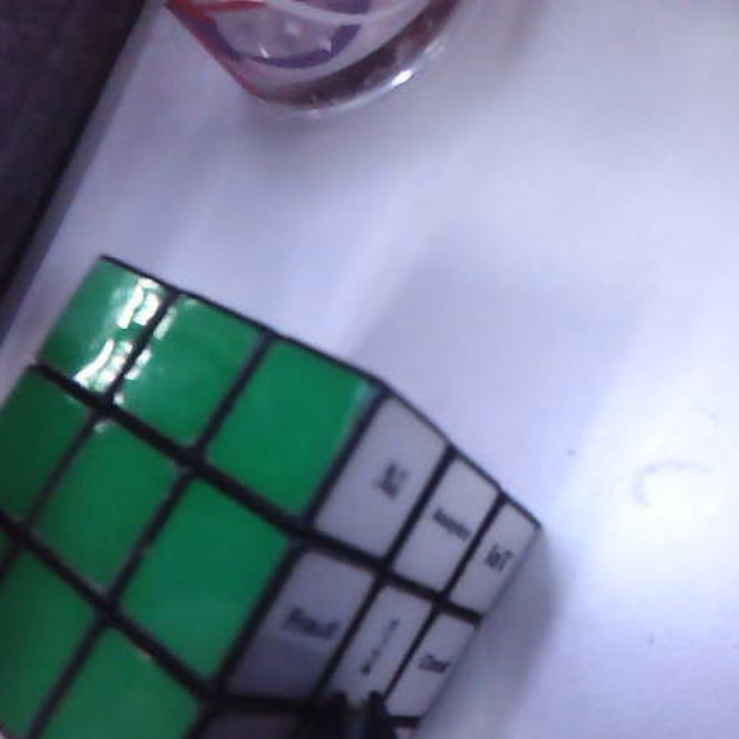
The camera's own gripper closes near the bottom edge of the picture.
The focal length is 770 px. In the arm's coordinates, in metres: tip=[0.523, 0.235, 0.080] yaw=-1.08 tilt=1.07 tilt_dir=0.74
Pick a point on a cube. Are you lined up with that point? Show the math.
Cube: at (201, 535)
Spot straight below the gripper: (356, 707)
Offset right in the image ≈ -0.005 m
Offset up in the image ≈ 0.015 m
Image right, in the arm's axes = (cos(yaw), sin(yaw)) = (cos(-1.08), sin(-1.08)) = (0.471, -0.882)
Image up, in the arm's axes = (-sin(yaw), cos(yaw)) = (0.882, 0.471)
Move = offset right × image right + offset up × image up = -0.005 × (0.471, -0.882) + 0.015 × (0.882, 0.471) = (0.011, 0.011) m
New position = tip + move = (0.523, 0.235) + (0.011, 0.011) = (0.534, 0.246) m
Distance to move = √(0.011² + 0.011²) = 0.016 m
Lined up (within 0.02 m)? 0.016 < 0.02, so yes
